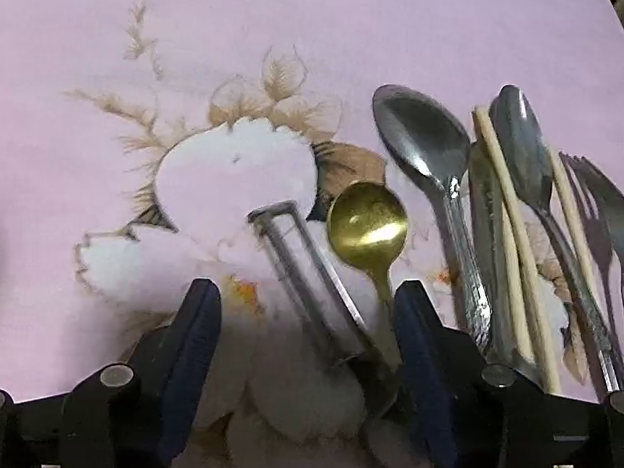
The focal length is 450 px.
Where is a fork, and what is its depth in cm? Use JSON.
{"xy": [608, 209], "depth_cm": 17.4}
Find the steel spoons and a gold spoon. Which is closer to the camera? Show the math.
Steel spoons: pixel (419, 136), depth ≈ 17.4 cm
Gold spoon: pixel (366, 227), depth ≈ 14.5 cm
Comparison: 14.5 < 17.4
Answer: gold spoon
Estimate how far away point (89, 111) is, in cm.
14.6
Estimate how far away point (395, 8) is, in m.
0.210
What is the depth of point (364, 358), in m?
0.128
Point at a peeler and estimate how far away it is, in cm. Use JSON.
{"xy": [314, 289], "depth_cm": 13.6}
